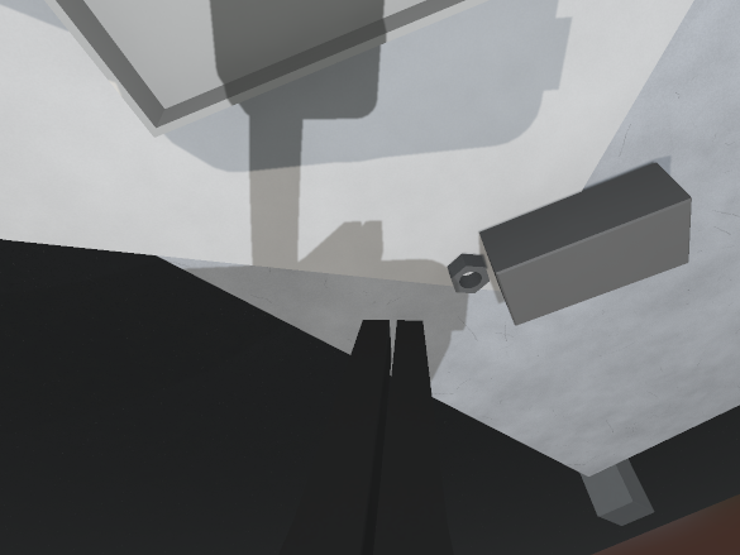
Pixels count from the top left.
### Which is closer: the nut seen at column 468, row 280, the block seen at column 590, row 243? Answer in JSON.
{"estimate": "block"}

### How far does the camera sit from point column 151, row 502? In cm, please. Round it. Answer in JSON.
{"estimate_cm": 239}

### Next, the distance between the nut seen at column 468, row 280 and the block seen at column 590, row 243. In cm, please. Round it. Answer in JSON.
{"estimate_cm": 7}

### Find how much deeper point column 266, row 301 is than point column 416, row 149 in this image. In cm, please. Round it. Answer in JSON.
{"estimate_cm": 6}

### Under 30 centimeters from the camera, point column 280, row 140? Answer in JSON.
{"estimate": true}

